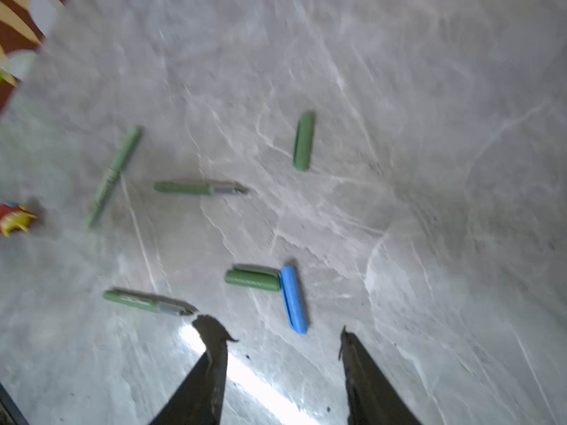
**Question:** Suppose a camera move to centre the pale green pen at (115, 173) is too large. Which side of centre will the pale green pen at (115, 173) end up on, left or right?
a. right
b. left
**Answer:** a.

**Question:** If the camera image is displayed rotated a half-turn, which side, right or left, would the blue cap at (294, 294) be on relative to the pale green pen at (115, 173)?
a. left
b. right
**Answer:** a.

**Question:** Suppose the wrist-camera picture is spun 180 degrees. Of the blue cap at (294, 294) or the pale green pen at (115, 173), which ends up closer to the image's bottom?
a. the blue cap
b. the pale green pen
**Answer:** b.

